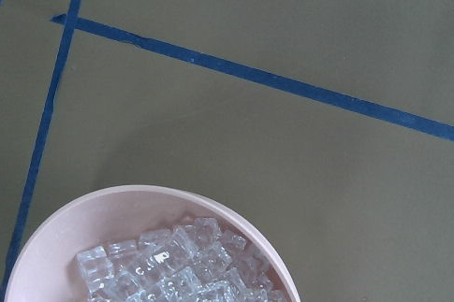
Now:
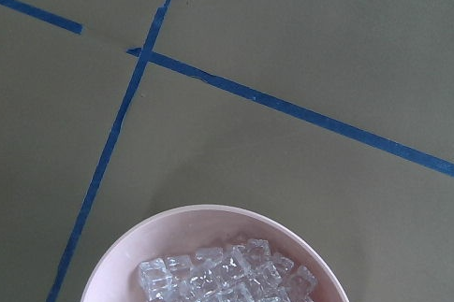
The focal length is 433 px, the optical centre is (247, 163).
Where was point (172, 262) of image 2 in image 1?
[115, 249]
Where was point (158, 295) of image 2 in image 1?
[102, 286]
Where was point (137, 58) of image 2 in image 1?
[62, 26]
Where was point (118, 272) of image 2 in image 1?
[49, 265]
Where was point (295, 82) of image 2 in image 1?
[235, 38]
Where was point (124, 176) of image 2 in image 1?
[62, 159]
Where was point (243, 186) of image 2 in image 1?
[189, 160]
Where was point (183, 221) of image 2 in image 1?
[111, 204]
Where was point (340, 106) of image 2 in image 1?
[287, 60]
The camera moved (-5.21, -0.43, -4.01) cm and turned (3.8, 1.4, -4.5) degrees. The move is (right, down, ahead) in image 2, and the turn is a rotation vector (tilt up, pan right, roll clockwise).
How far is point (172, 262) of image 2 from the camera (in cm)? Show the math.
Match in image 1: (115, 249)
Lens distortion: small
With the camera's turn undone = (115, 249) rotated by (-3.8, -1.4, 4.5) degrees = (94, 269)
Parallax in x = 94 - 172 = -78 px
Pixels from centre = 94 - 247 = -153 px
Depth = (focal length * move right - pixels from centre * move ahead) / parallax = (433 * (-5.21) - (-153) * (-4.01)) / (-78) = (-2255.93 - 613.53) / (-78) = -2869.46 / (-78) = 36.8 cm
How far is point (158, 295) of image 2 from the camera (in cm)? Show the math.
Match in image 1: (102, 286)
Lens distortion: small
With the camera's turn undone = (102, 286) rotated by (-3.8, -1.4, 4.5) degrees = (76, 306)
Parallax in x = 76 - 158 = -82 px
Pixels from centre = 76 - 247 = -171 px
Depth = (focal length * move right - pixels from centre * move ahead) / parallax = (433 * (-5.21) - (-171) * (-4.01)) / (-82) = (-2255.93 - 685.71) / (-82) = -2941.64 / (-82) = 35.9 cm
